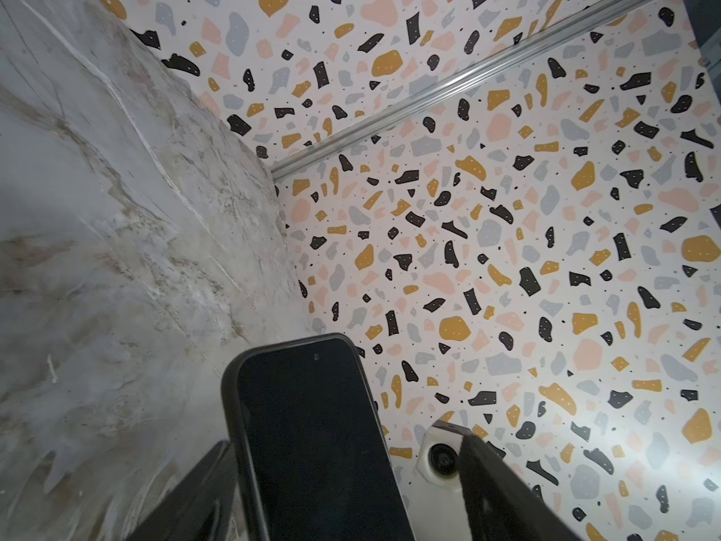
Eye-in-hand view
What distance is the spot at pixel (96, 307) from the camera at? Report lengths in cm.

22.9

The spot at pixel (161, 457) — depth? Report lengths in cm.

23.7

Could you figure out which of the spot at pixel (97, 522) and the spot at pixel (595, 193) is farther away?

spot at pixel (595, 193)

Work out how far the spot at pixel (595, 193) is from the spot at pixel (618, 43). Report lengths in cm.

30.0

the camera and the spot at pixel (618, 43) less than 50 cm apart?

No.

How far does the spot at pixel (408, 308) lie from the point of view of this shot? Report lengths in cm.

70.7

